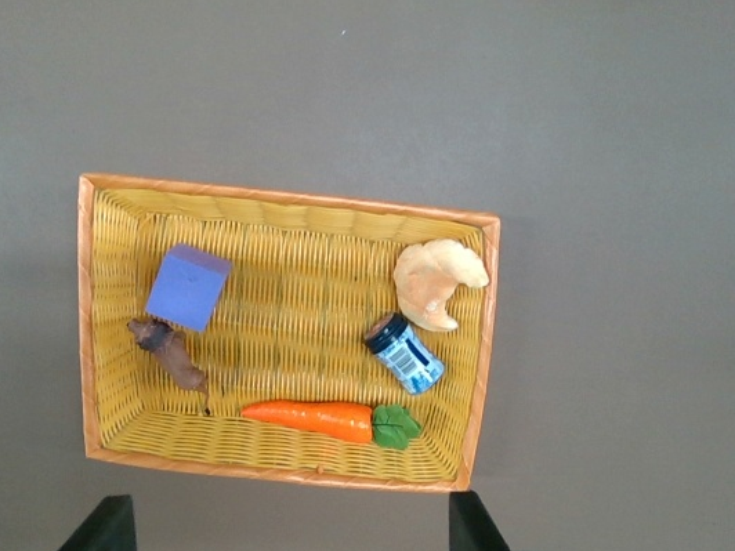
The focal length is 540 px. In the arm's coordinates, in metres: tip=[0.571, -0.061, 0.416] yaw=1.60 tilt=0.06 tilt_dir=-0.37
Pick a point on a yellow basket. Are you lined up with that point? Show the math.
Yellow basket: at (308, 283)
Going straight down, the gripper lands at: (323, 296)
Offset right in the image ≈ -0.016 m
Offset up in the image ≈ 0.013 m
Image right, in the arm's axes = (cos(yaw), sin(yaw)) = (cos(1.60), sin(1.60)) = (-0.029, 1.000)
Image up, in the arm's axes = (-sin(yaw), cos(yaw)) = (-1.000, -0.029)
Move = offset right × image right + offset up × image up = -0.016 × (-0.029, 1.000) + 0.013 × (-1.000, -0.029) = (-0.013, -0.016) m
Target = tip + move = (0.571, -0.061) + (-0.013, -0.016) = (0.558, -0.077) m
Length of the move = √((-0.013)² + (-0.016)²) = 0.021 m
Lined up (within 0.02 m)? 0.021 ≥ 0.02, so no
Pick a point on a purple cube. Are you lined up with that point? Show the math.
Purple cube: at (192, 276)
Going straight down, the gripper lands at: (323, 296)
Offset right in the image ≈ -0.121 m
Offset up in the image ≈ 0.030 m
Image right, in the arm's axes = (cos(yaw), sin(yaw)) = (cos(1.60), sin(1.60)) = (-0.029, 1.000)
Image up, in the arm's axes = (-sin(yaw), cos(yaw)) = (-1.000, -0.029)
Move = offset right × image right + offset up × image up = -0.121 × (-0.029, 1.000) + 0.030 × (-1.000, -0.029) = (-0.026, -0.122) m
Target = tip + move = (0.571, -0.061) + (-0.026, -0.122) = (0.545, -0.183) m
Length of the move = √((-0.026)² + (-0.122)²) = 0.125 m
Lined up (within 0.02 m)? 0.125 ≥ 0.02, so no
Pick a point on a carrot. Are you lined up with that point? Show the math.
Carrot: at (351, 421)
Going straight down, the gripper lands at: (323, 296)
Offset right in the image ≈ 0.027 m
Offset up in the image ≈ -0.129 m
Image right, in the arm's axes = (cos(yaw), sin(yaw)) = (cos(1.60), sin(1.60)) = (-0.029, 1.000)
Image up, in the arm's axes = (-sin(yaw), cos(yaw)) = (-1.000, -0.029)
Move = offset right × image right + offset up × image up = 0.027 × (-0.029, 1.000) + (-0.129) × (-1.000, -0.029) = (0.128, 0.031) m
Target = tip + move = (0.571, -0.061) + (0.128, 0.031) = (0.699, -0.030) m
Length of the move = √(0.128² + 0.031²) = 0.132 m
Lined up (within 0.02 m)? 0.132 ≥ 0.02, so no
